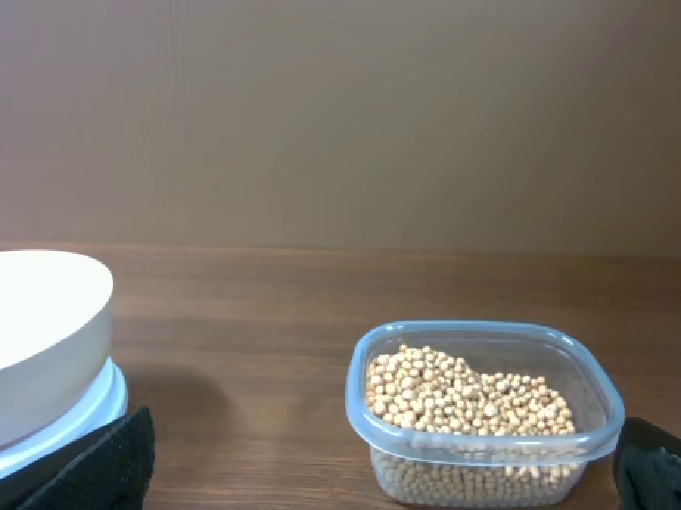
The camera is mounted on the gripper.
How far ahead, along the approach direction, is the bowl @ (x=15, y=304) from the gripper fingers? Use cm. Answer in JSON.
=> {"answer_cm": 23.7}
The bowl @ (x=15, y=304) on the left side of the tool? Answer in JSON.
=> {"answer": true}
